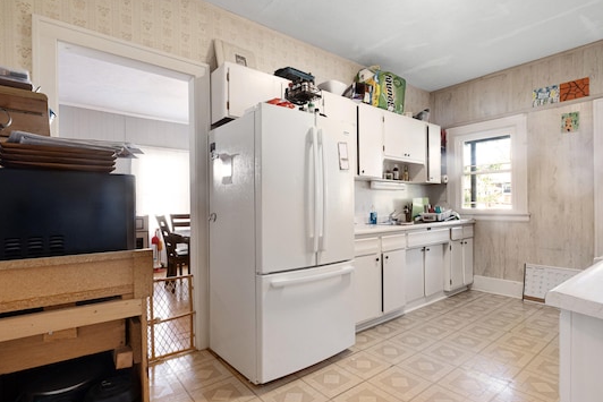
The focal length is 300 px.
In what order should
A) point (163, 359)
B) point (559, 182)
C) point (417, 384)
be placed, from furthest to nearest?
1. point (559, 182)
2. point (163, 359)
3. point (417, 384)

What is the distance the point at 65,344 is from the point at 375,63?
355 centimetres

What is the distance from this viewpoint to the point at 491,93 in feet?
11.9

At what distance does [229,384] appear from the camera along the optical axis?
1.90 meters

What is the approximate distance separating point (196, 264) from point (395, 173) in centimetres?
246

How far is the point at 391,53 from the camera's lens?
319 cm

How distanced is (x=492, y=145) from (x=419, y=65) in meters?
1.38

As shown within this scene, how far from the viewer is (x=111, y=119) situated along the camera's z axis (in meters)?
5.56

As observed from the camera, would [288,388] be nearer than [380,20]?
Yes

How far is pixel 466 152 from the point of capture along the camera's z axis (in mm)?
3938

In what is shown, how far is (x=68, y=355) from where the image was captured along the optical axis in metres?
0.91

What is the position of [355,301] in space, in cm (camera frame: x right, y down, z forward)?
(46, 84, 247)

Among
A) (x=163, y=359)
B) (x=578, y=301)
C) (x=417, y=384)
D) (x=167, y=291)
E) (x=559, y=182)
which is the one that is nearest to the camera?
(x=578, y=301)

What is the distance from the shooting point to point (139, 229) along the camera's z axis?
5.52 meters

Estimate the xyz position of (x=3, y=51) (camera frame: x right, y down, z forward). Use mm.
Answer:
(-1629, -822, 1817)

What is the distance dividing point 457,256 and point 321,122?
2574mm

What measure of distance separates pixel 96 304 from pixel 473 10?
3.13 metres

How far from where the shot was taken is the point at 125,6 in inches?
84.9

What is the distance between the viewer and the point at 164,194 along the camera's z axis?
6.08 meters

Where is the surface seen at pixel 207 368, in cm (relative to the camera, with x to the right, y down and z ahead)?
(-63, 115, 210)

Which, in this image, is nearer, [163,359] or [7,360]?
[7,360]

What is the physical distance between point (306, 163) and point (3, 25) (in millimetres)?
1822

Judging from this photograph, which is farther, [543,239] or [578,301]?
[543,239]
